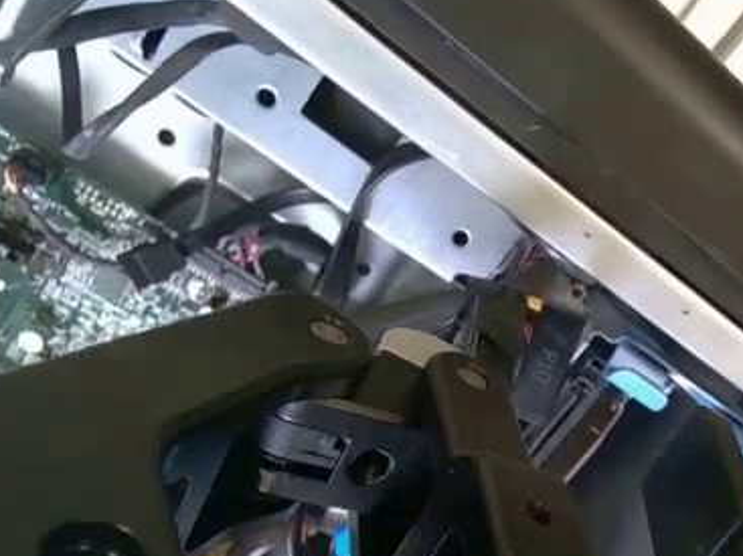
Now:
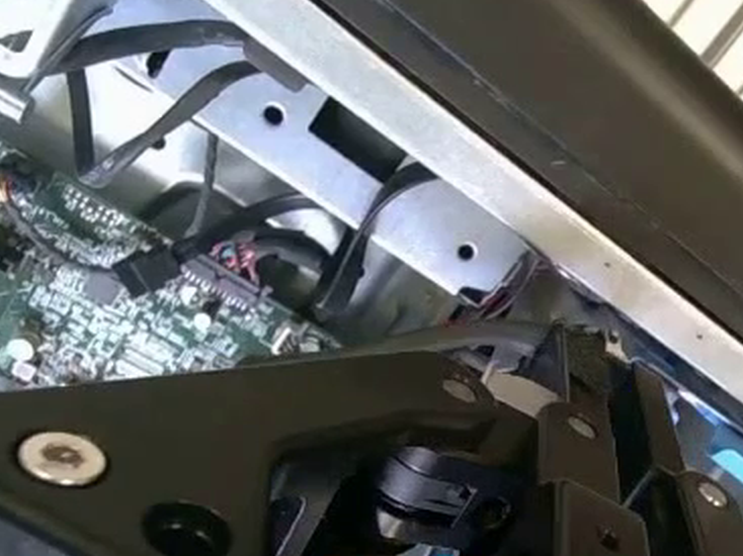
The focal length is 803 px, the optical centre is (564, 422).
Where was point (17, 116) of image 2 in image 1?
out of view
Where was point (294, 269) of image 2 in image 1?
[301, 266]
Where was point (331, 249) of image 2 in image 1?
[333, 243]
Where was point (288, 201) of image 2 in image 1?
[293, 195]
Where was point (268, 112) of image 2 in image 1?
[261, 94]
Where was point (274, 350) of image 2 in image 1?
hidden
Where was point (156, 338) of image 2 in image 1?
hidden
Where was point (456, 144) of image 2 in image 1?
[429, 107]
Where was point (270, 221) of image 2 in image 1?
[275, 215]
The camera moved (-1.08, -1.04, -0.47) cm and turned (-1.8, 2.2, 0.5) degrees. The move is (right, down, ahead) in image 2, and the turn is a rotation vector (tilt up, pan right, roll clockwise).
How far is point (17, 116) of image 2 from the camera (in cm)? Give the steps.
In image 1: out of view, so can't triangulate
Estimated depth: about 14.5 cm
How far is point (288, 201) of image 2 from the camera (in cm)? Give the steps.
In image 1: (293, 195)
Lens distortion: small
Without the rotation = (293, 195) rotated by (1.8, -2.2, -0.5) degrees = (253, 167)
Parallax in x = 253 - 288 = -35 px
Pixels from centre = 253 - 564 = -311 px
Depth = (focal length * move right - pixels from centre * move ahead) / parallax = (803 * (-1.08) - (-311) * (-0.47)) / (-35) = (-867.24 - 146.17) / (-35) = -1013.41 / (-35) = 29.0 cm
